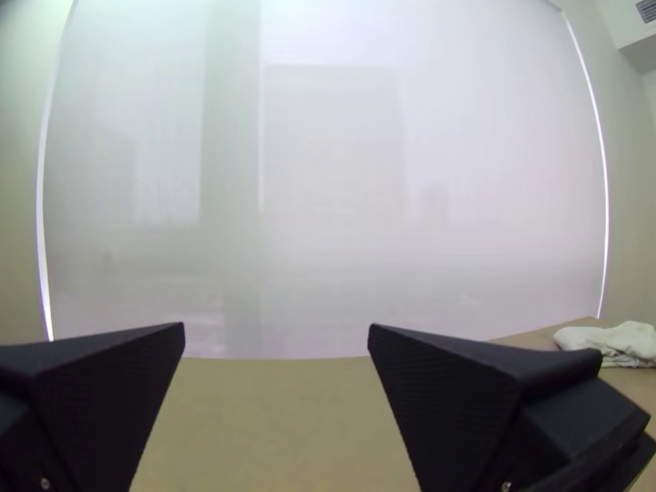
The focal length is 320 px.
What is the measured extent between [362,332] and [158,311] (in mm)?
440

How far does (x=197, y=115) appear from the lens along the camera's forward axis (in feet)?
1.842

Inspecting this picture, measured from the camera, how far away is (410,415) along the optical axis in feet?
0.269

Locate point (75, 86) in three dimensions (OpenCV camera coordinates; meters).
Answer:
(-0.582, -0.398, 0.496)

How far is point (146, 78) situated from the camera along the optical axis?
53.1cm

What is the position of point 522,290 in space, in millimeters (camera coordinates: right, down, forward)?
(533, 113, 729)

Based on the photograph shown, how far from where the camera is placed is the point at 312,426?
336 mm

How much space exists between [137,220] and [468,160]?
0.745 metres

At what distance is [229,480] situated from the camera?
0.229m

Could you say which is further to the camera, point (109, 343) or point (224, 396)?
point (224, 396)

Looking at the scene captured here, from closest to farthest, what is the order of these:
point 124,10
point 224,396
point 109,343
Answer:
1. point 109,343
2. point 224,396
3. point 124,10

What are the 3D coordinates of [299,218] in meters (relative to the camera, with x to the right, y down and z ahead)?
(-0.056, -0.055, 0.616)

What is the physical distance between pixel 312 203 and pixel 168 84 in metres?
0.405

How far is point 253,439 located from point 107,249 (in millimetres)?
515

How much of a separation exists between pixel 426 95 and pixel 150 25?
66.3 cm

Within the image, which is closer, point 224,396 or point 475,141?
point 224,396

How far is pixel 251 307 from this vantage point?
61.8 centimetres

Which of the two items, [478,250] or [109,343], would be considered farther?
[478,250]

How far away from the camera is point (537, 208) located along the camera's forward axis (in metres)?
0.713

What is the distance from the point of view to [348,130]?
2.018 feet

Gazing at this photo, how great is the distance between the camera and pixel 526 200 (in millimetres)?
704

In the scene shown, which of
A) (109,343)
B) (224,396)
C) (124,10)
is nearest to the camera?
(109,343)

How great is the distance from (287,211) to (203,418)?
0.408m
